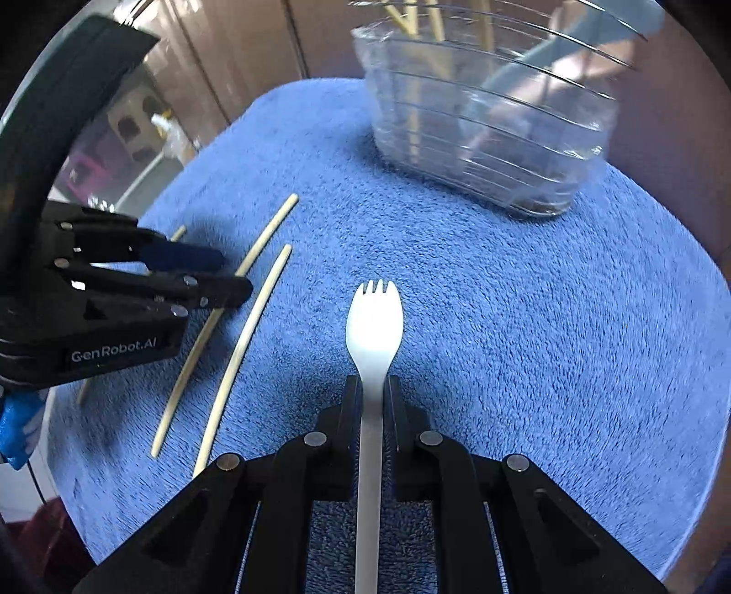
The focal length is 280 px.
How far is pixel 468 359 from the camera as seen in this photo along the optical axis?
12.0 centimetres

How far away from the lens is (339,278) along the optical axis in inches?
5.60

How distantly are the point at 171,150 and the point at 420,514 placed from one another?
95.5 cm

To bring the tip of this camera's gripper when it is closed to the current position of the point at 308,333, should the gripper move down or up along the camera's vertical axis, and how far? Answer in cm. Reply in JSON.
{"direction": "up", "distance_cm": 2.6}

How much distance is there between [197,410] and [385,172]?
18.2 centimetres

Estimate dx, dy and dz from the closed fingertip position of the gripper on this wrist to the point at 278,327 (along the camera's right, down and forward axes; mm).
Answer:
(-49, -28, 7)

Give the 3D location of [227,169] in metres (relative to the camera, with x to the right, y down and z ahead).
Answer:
(-0.123, -0.120, 0.194)

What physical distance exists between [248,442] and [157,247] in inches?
4.30

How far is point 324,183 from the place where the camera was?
16.9cm

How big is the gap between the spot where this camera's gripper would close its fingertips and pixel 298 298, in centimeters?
5.9

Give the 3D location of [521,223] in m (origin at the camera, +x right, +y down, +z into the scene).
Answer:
(0.087, -0.051, 0.143)

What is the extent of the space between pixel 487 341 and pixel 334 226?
10.2 cm

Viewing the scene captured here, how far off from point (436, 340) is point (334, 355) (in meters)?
0.05

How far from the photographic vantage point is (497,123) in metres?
0.10

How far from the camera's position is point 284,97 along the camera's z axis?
0.766 feet

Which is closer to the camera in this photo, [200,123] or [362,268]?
[362,268]

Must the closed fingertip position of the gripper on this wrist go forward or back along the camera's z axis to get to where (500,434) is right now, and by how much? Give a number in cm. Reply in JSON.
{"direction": "back", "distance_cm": 2.3}

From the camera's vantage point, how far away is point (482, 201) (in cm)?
15.0

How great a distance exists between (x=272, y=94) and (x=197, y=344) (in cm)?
29.4

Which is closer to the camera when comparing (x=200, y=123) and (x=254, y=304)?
(x=254, y=304)

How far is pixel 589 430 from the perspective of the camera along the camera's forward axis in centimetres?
9.9

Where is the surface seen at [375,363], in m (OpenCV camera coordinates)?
(0.001, 0.022, 0.118)

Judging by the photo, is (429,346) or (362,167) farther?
(362,167)

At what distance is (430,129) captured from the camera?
12.5 centimetres

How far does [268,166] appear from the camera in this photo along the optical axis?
0.18 meters
